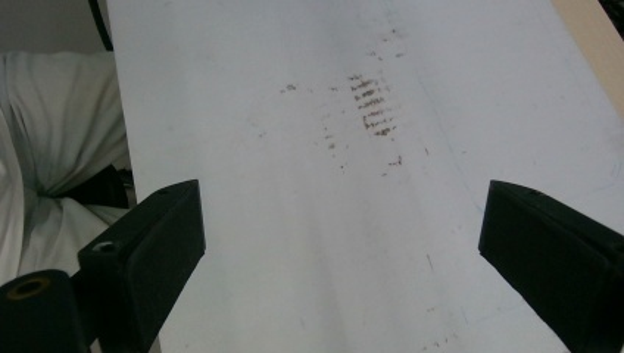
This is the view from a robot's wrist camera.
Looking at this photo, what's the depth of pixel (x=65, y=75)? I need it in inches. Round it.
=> Estimated at 18 in.
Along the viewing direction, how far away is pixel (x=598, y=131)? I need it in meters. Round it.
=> Looks like 0.34 m.
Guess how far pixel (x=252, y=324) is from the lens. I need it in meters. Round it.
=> Maybe 0.26 m.
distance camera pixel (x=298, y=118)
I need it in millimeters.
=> Roughly 317 mm from the viewpoint.
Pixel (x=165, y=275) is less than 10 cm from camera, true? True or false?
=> true
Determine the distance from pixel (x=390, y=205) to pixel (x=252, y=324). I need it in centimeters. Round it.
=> 16 cm or so.
